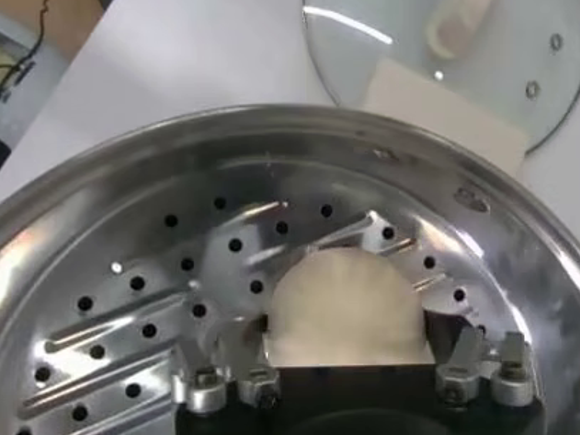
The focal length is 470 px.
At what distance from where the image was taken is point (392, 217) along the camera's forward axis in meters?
0.25

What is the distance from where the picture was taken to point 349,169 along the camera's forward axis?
0.24 meters

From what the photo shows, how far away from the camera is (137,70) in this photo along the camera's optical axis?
15.37 inches

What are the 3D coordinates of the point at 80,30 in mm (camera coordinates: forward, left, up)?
(1124, 477, 428)

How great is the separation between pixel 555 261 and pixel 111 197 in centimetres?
19.8

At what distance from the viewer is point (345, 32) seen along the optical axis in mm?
407

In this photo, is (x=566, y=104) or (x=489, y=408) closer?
(x=489, y=408)

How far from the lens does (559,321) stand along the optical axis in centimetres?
20.8

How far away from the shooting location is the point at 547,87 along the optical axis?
16.66 inches

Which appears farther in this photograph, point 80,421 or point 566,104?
point 566,104

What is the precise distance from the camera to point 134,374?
9.15 inches

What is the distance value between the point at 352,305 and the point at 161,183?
4.28 inches

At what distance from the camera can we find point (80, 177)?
18.3 cm

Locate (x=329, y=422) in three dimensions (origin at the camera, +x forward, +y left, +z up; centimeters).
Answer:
(14.2, -1.2, -6.3)

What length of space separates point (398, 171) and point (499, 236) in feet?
0.19

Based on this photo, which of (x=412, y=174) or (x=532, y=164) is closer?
(x=412, y=174)

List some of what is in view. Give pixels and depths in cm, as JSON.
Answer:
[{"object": "tray", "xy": [130, 338], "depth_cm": 23.3}]

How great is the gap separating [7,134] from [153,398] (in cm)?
80.5
